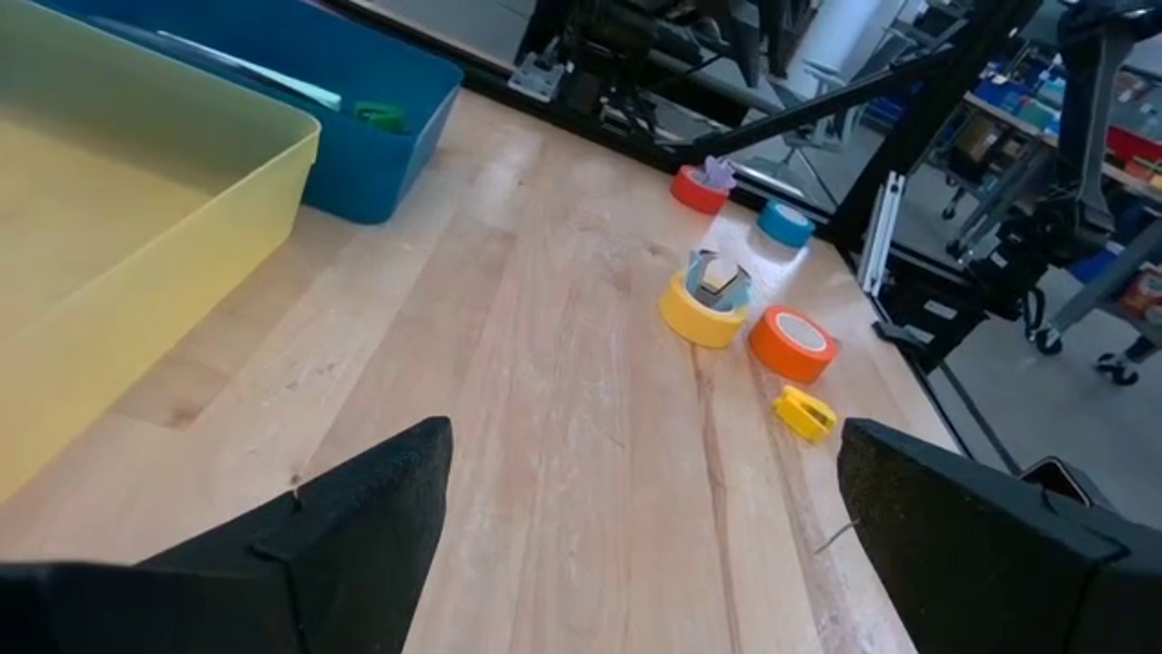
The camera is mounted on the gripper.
the orange tape at pixel 792,346, width
5.9 centimeters
Say how far the yellow roll at pixel 703,326 is from the orange tape at pixel 792,346.
7.0 centimeters
